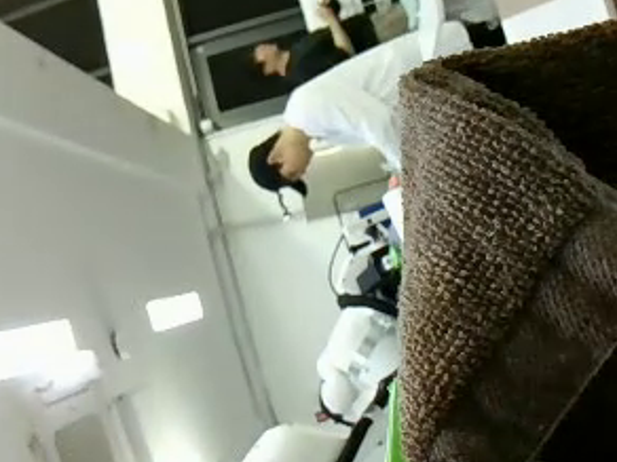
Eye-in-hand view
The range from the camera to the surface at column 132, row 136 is 5.00 m.
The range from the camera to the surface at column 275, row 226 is 5.62 m.
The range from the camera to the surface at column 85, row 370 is 3.38 m.
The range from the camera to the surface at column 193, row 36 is 5.71 m.
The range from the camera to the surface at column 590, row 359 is 0.11 m.
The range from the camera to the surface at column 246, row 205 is 5.66 m.
